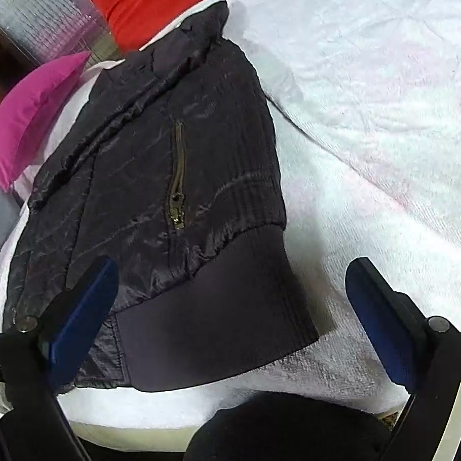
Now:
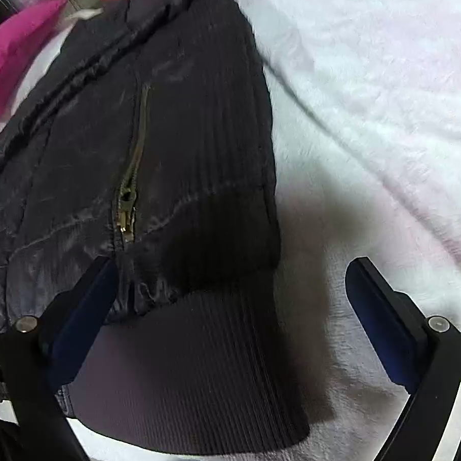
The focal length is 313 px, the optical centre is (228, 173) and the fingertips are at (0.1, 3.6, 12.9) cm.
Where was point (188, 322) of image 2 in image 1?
[227, 270]
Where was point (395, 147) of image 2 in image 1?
[358, 143]
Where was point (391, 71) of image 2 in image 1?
[356, 93]
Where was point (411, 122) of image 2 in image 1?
[369, 126]
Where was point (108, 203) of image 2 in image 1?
[161, 206]
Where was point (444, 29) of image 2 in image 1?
[395, 56]
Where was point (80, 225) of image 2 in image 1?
[139, 225]
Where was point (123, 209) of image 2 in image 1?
[175, 207]
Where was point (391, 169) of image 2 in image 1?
[354, 156]
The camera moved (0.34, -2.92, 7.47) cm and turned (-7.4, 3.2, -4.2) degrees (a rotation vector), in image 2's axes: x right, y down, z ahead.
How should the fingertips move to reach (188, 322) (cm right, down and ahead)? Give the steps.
In image 1: (227, 270)
Lens distortion: too large to triangulate
Depth by eye ~ 12.2 cm
Right of the camera ~ -1.7 cm
Down from the camera ~ 6.4 cm
Offset = (right, down, depth) - fingertips = (-1.7, 6.4, 12.2) - (0.1, 3.6, 12.9) = (-1.8, 2.8, -0.7) cm
Between the fingers? no
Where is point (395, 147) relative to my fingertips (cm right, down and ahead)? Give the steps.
In image 1: (358, 143)
Lens distortion: too large to triangulate
Depth by eye ~ 12.8 cm
Right of the camera ~ 7.7 cm
Down from the camera ~ -1.2 cm
Offset = (right, down, depth) - fingertips = (7.7, -1.2, 12.8) - (0.1, 3.6, 12.9) = (7.6, -4.8, -0.1) cm
Between the fingers? no
